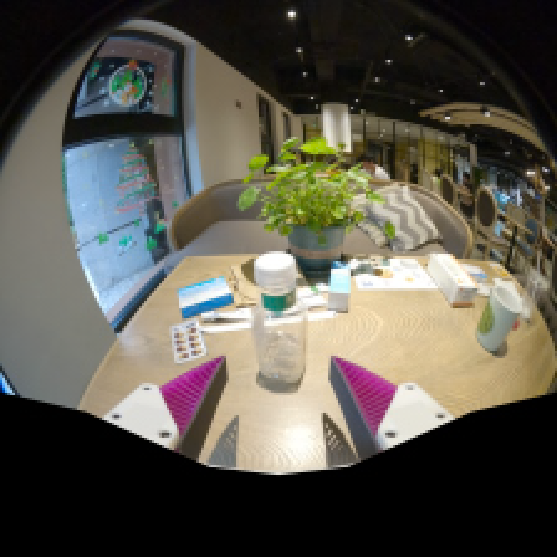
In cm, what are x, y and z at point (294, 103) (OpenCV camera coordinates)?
(42.8, -475.0, 445.7)

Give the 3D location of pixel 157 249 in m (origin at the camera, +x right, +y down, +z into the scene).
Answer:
(-0.789, -0.182, 1.256)

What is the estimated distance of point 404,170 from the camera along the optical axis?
15.814ft

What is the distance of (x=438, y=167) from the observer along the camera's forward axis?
14.235 feet

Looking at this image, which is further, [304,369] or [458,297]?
[458,297]

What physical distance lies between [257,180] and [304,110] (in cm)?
504.4

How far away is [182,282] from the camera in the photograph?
1.632 feet

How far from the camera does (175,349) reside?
314 millimetres

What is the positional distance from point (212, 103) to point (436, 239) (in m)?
2.15

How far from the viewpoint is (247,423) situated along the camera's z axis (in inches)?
8.31

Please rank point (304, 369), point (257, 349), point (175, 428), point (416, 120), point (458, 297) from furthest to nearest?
point (416, 120) → point (458, 297) → point (304, 369) → point (257, 349) → point (175, 428)

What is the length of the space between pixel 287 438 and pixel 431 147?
7.08 metres

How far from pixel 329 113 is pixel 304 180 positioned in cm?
509.1

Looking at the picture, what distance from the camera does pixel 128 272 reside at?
3.252 feet

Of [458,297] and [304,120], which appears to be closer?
[458,297]

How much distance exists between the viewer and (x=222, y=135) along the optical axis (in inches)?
69.25

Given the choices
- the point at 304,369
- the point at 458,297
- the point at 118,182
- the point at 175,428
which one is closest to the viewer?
the point at 175,428

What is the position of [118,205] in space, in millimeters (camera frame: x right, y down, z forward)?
(-860, -389, 871)

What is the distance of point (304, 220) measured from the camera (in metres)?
0.41

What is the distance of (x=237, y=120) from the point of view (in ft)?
6.72

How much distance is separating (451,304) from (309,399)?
35.5 centimetres

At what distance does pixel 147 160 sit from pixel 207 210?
22.17 inches

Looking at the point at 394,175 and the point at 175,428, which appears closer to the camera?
the point at 175,428
